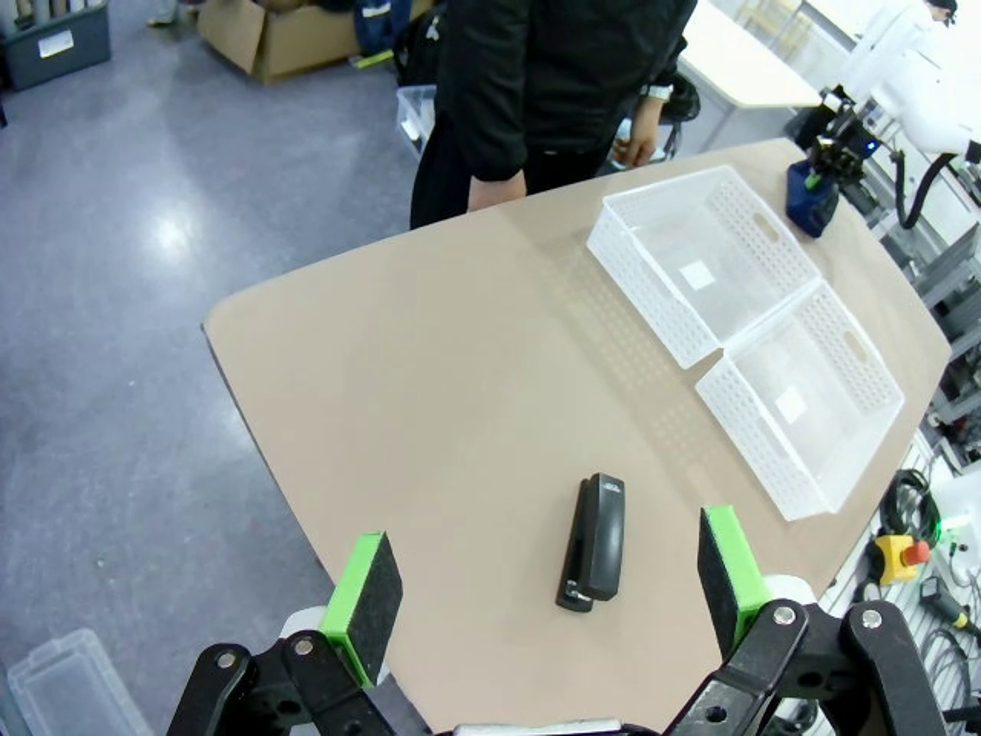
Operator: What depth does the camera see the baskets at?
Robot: 0.621 m
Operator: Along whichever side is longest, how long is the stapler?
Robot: 0.121 m
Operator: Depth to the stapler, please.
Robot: 0.434 m
